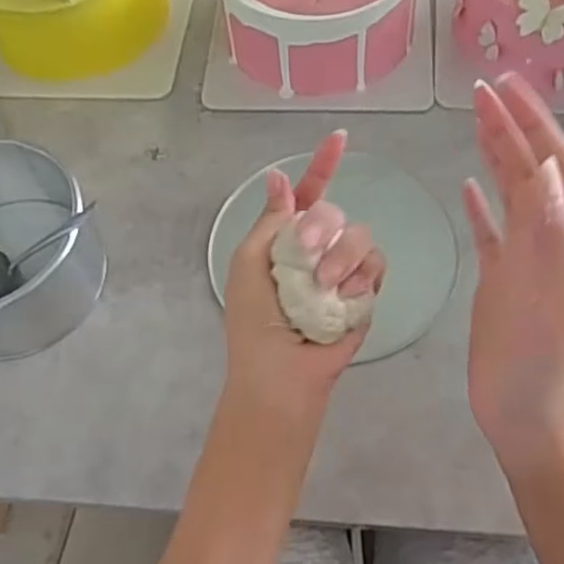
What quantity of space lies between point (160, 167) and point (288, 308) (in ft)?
1.08

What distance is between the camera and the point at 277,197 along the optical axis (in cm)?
34.1

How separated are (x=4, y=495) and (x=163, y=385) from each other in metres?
0.12

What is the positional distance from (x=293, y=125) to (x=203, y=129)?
0.261 feet

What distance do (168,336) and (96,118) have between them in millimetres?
239

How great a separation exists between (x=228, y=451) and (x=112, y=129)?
1.298 ft

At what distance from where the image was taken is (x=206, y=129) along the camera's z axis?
2.012ft

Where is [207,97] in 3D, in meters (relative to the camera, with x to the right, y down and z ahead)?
(-0.067, -0.170, 0.632)

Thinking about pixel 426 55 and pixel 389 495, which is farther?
pixel 426 55

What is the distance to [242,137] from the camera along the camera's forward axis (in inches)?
23.79

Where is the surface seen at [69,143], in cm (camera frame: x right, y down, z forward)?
(-18.8, -12.3, 61.6)

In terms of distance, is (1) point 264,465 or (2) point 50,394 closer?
(1) point 264,465

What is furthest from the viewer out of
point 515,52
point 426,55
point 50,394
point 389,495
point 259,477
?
point 426,55

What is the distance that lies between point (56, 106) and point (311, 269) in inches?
17.06

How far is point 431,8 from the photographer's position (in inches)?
25.94

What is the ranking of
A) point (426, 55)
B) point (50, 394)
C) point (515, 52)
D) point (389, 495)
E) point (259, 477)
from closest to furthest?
1. point (259, 477)
2. point (389, 495)
3. point (50, 394)
4. point (515, 52)
5. point (426, 55)

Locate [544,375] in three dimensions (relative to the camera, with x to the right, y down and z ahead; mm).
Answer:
(98, 35, 253)

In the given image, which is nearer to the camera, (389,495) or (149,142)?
(389,495)

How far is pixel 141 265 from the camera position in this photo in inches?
21.70

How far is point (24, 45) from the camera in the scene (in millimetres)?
600

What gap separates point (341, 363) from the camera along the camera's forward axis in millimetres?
320

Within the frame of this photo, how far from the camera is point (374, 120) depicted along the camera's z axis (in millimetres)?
602

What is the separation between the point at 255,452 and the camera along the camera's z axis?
12.26 inches
